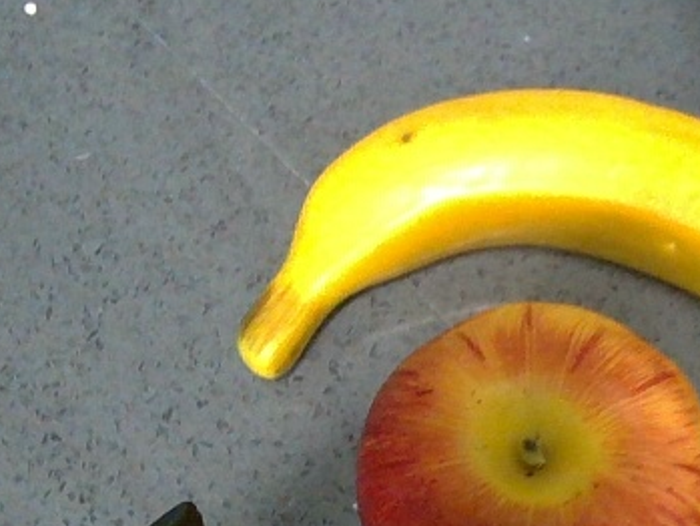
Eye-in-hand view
Which way should you move, and how far in each direction, so you point directly at the banana @ (642, 185)? A rough figure will do.
Answer:
Right by 0.04 meters, up by 0.01 meters
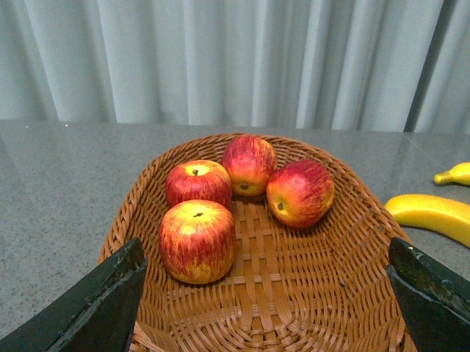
Which way should you move, and how far in each direction, so you point directly at the shallow woven wicker basket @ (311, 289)? A rough figure will do.
Answer:
Right by 0.06 meters, down by 0.14 meters
